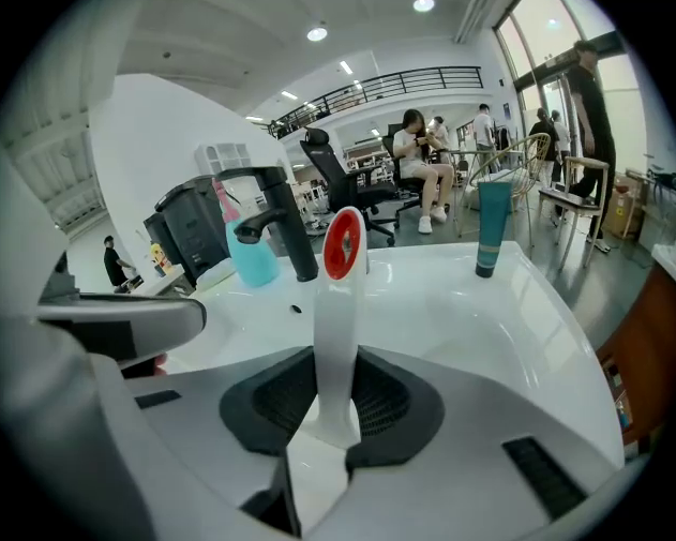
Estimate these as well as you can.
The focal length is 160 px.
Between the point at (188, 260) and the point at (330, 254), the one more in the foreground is the point at (330, 254).
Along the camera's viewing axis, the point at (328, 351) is 8.8cm out.
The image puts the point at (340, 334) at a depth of 8.6cm.
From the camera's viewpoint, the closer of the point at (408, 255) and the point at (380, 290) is the point at (380, 290).
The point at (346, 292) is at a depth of 8.8cm.
